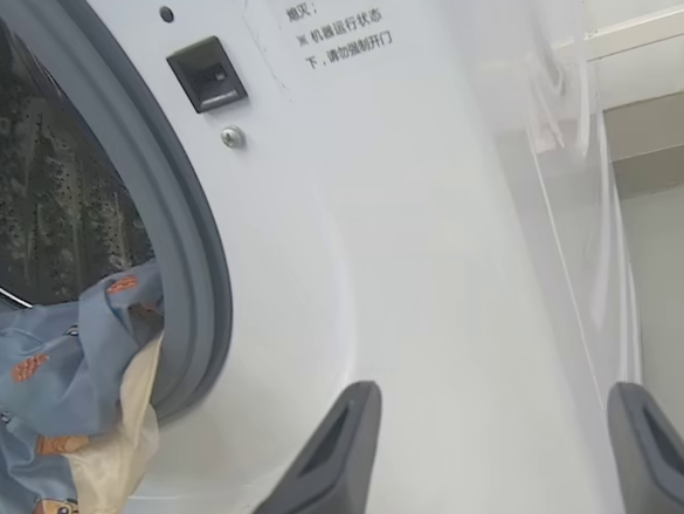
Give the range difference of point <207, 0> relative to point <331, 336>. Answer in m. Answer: -0.058 m.
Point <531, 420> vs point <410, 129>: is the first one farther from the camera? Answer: Yes.
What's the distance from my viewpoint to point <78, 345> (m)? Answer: 0.362 m.
